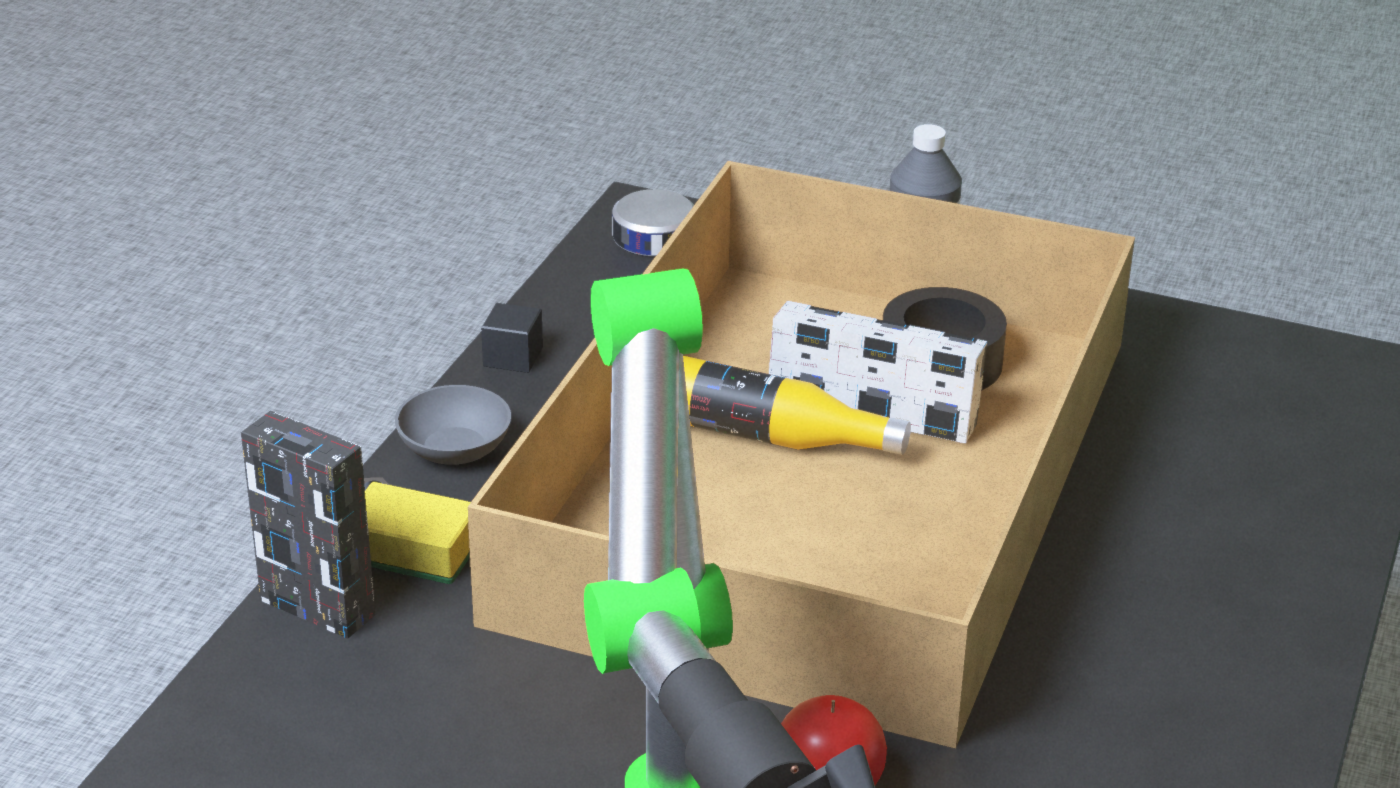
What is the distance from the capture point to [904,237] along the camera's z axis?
2.291m

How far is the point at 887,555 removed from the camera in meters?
1.999

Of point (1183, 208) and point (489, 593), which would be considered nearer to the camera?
point (489, 593)

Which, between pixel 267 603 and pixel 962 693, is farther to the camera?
pixel 267 603

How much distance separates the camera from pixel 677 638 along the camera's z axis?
1474 millimetres

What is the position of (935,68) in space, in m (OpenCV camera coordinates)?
(0.406, -0.561, 4.116)

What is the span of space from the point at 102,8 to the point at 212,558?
1.650 m

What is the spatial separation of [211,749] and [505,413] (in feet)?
1.480

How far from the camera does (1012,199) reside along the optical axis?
12.273ft

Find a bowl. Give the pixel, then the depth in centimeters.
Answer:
(453, 423), 214.6 centimeters

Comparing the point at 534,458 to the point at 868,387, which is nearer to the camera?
the point at 534,458

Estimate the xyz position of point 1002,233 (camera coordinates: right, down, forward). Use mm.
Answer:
(285, -151, 2250)

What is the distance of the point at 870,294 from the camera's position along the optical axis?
7.674 feet

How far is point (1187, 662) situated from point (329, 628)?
684 mm

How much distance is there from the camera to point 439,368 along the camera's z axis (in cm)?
332.6

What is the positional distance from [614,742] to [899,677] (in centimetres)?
22.1

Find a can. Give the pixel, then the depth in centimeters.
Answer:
[648, 220], 239.3 centimeters

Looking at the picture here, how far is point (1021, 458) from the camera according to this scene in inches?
83.35

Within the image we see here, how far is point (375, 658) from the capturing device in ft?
6.192
